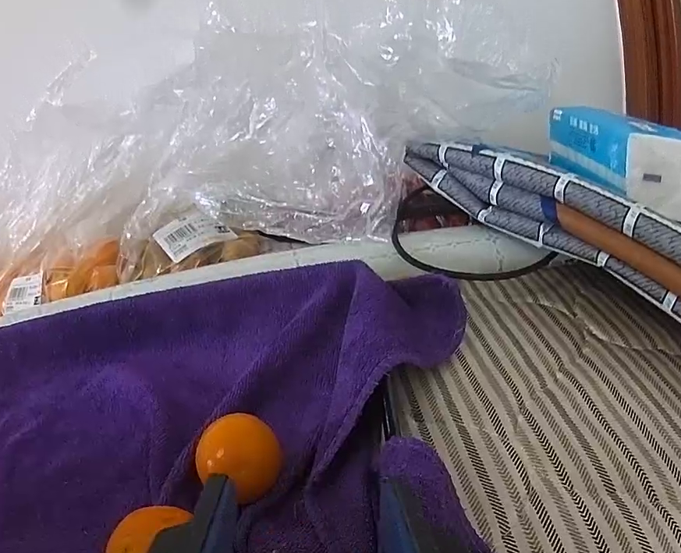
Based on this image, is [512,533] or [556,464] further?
[556,464]

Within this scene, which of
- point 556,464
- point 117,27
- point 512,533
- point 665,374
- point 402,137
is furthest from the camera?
point 117,27

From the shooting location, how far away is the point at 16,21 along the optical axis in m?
0.334

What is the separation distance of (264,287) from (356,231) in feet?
0.213

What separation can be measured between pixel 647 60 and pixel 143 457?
1.909 ft

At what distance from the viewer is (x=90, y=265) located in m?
0.344

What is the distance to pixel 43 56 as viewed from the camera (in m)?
0.354

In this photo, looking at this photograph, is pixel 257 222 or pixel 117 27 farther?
pixel 117 27

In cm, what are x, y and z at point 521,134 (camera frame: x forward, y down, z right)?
(42.3, -14.0, 17.1)

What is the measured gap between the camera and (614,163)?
0.922 feet

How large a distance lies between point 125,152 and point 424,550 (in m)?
0.392

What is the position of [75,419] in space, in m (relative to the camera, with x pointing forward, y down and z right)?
(0.218, 0.071, -0.141)

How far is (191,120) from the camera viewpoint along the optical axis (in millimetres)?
363

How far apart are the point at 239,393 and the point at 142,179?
24.6 cm

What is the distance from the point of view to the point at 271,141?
33.8 centimetres

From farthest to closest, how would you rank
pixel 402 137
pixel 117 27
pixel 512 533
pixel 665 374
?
pixel 117 27 > pixel 402 137 > pixel 665 374 > pixel 512 533

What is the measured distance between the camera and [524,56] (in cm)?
42.8

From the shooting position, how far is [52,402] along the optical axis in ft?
0.765

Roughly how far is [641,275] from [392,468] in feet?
0.557

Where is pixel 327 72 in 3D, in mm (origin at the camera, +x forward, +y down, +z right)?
(280, -128, -6)

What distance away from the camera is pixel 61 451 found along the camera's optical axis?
0.198m

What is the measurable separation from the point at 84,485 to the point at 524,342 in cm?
22.8

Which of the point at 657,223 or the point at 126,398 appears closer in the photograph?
the point at 657,223
